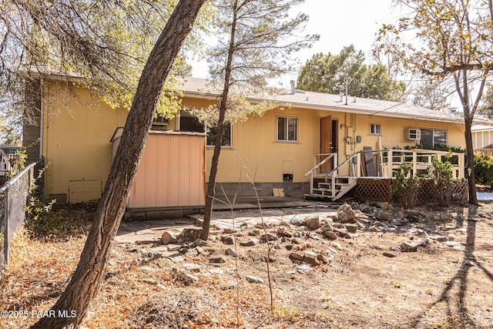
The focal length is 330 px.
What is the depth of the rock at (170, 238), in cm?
489.1
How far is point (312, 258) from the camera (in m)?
4.328
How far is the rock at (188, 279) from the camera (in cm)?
343.4
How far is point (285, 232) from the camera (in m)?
5.363
